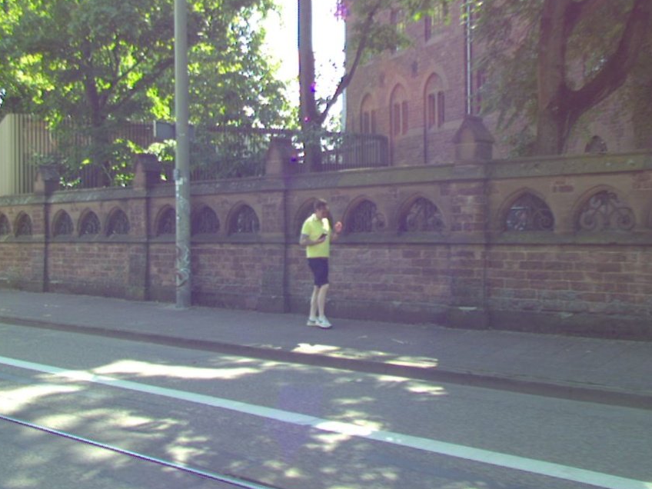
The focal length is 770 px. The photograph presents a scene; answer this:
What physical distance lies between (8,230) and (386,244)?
1084cm

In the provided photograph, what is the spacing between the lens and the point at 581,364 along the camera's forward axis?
8.18 meters

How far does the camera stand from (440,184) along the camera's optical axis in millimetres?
10964

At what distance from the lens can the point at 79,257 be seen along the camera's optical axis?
16.1 meters

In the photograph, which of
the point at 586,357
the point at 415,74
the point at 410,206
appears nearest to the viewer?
the point at 586,357

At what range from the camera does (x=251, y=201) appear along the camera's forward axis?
43.0 feet

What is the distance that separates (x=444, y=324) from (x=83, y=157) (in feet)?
40.3

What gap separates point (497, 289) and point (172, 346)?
4.47 meters

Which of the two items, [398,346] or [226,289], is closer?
[398,346]

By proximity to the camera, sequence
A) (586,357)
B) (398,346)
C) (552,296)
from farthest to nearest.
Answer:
(552,296), (398,346), (586,357)

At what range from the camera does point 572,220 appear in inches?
392

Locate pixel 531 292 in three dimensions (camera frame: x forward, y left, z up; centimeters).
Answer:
(1024, -265, -61)

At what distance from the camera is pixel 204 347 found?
10174 mm

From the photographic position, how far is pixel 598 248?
9756mm

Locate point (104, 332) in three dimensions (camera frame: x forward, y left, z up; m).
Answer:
(11.49, 3.38, -1.31)

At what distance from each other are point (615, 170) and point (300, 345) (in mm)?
4355

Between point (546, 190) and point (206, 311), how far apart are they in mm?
5890

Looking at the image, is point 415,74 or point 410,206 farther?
point 415,74

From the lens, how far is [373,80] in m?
39.4

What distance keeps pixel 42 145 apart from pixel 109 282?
23.7 feet

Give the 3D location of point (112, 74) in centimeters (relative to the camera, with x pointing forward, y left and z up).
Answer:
(2054, 586, 454)

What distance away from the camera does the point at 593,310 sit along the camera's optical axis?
9.80m

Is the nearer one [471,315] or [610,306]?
[610,306]
